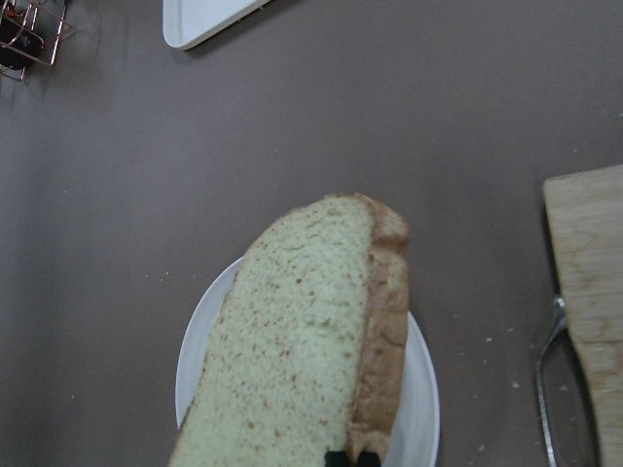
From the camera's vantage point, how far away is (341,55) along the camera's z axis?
0.35m

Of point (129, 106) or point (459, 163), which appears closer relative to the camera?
point (459, 163)

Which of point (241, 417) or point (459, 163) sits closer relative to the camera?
point (241, 417)

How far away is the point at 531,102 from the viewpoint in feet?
0.87

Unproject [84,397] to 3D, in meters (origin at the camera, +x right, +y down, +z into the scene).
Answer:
(-0.226, 0.163, 0.443)

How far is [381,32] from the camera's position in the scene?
1.090ft

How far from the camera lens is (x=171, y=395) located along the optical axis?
1.247 feet

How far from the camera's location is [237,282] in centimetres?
19.1

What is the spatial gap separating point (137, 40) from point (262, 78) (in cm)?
21.1

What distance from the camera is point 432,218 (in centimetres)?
28.6

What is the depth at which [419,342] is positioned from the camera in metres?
0.25

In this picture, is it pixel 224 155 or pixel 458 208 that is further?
pixel 224 155

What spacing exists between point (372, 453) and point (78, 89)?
578mm

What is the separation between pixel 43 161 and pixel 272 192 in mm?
385

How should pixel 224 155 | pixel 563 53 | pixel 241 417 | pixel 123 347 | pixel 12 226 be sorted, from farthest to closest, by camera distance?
pixel 12 226 → pixel 123 347 → pixel 224 155 → pixel 563 53 → pixel 241 417

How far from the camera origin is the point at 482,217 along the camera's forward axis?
27.0 cm

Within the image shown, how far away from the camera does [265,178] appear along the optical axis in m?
0.37

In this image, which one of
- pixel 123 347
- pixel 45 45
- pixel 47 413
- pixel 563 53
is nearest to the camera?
pixel 563 53

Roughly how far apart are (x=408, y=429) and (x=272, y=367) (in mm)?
136

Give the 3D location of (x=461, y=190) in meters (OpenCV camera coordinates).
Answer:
(0.093, -0.026, 0.279)

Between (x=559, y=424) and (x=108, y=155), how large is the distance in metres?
0.48

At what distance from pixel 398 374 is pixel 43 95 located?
2.138 feet

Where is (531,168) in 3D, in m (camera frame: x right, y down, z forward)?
(0.127, -0.037, 0.260)
